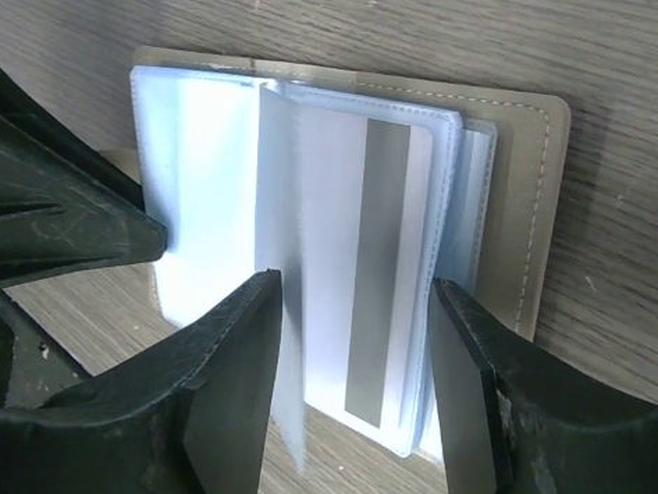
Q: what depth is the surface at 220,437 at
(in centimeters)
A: 8.9 centimeters
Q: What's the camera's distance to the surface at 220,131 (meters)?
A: 0.191 meters
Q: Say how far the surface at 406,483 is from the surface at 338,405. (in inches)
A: 1.3 inches
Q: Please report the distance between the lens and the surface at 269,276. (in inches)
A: 5.9 inches
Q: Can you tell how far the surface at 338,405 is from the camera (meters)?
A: 0.190 meters
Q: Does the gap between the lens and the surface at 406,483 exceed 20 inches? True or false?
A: false
